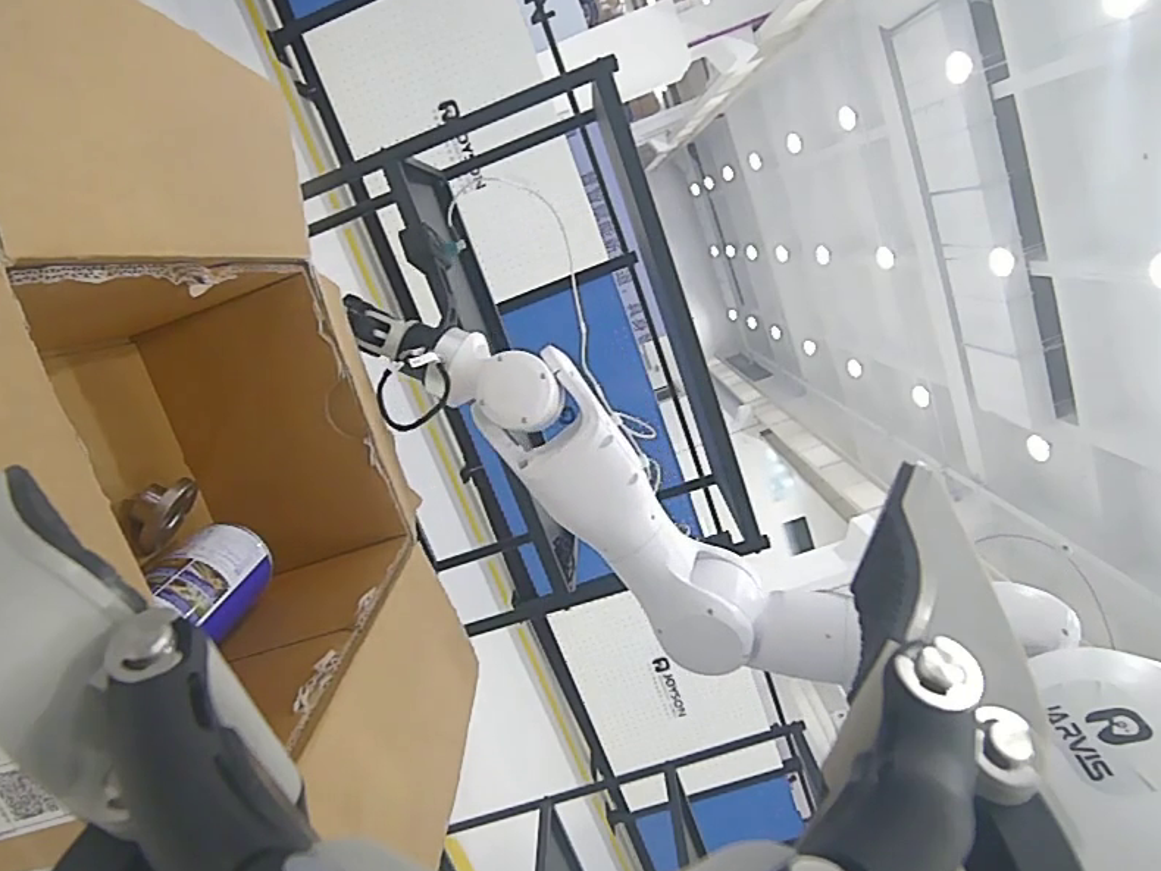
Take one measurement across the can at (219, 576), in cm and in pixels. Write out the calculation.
Actual size ≈ 6.1 cm
Endpoints: (176, 545), (254, 601)
Size in pixels = √((254 − 176)² + (601 − 545)²) = 96 px
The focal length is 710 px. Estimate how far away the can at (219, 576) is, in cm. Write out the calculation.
Distance = focal length × actual size / size in pixels = 710 × 6.1 / 96 = 45.1 cm
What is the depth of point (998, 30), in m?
4.43
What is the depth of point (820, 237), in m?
6.41
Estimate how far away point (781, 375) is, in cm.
684.6
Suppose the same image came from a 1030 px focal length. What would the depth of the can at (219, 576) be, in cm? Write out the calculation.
Distance = focal length × actual size / size in pixels = 1030 × 6.1 / 96 = 65.4 cm
